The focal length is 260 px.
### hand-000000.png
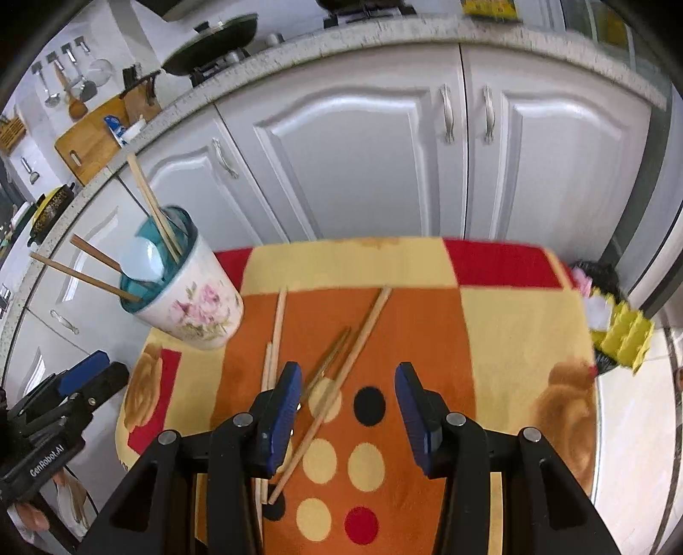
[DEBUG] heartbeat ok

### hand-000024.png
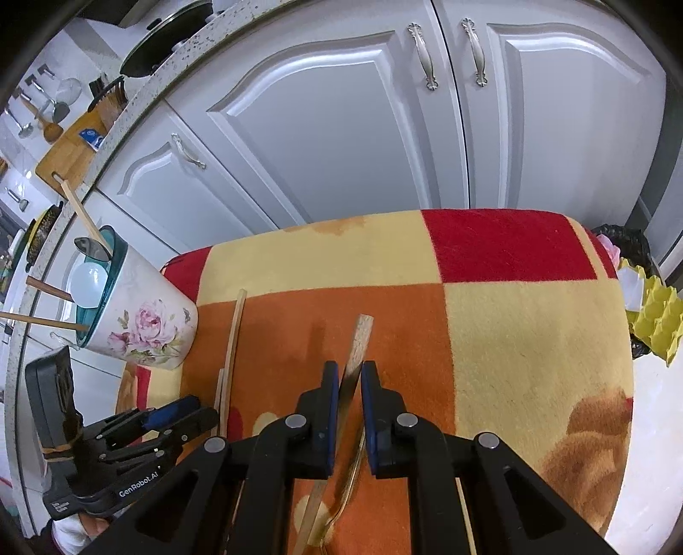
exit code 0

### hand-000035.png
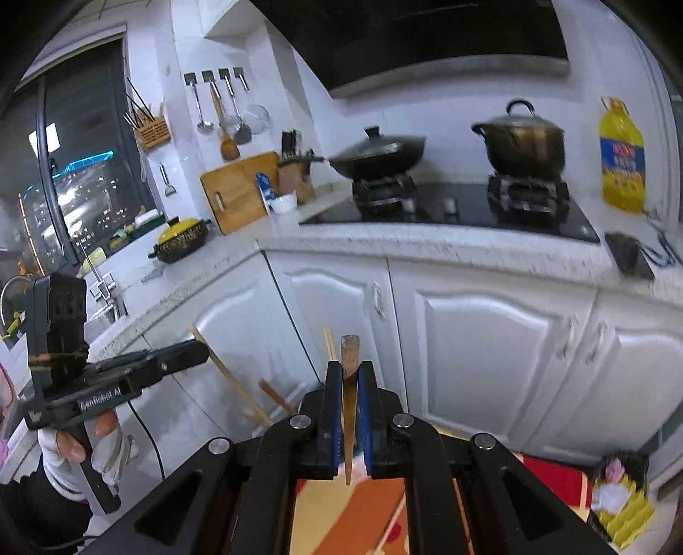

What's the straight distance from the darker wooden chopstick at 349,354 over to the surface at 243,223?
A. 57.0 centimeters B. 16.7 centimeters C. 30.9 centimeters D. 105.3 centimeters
D

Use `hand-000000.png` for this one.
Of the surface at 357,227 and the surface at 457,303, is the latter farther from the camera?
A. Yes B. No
B

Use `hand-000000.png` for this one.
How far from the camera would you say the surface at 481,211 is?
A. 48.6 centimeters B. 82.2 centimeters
A

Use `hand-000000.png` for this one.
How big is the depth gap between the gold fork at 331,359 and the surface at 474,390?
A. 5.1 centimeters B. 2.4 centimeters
A

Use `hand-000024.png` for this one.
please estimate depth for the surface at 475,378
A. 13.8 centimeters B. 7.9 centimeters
A

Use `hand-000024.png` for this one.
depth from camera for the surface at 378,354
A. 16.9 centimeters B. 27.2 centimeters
A

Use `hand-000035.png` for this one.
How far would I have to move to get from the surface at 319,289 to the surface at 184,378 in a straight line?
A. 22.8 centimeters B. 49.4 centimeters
B

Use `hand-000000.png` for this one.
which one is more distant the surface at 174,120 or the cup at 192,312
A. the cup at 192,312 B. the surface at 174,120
B

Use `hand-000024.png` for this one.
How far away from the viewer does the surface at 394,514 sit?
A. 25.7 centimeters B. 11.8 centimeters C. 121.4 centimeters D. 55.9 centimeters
B

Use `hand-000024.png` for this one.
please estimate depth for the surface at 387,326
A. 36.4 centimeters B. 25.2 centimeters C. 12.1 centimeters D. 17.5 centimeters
D

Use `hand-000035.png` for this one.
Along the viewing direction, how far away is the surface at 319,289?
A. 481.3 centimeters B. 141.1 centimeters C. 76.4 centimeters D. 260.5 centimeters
C

